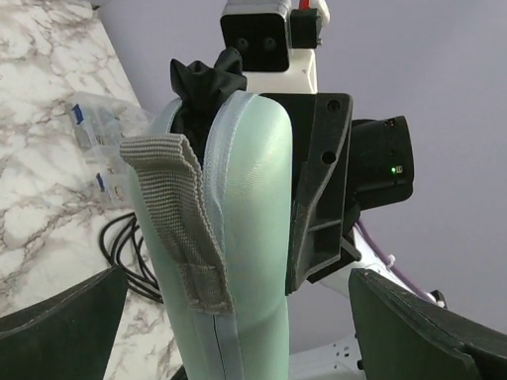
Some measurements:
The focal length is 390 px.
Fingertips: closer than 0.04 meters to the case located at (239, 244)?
yes

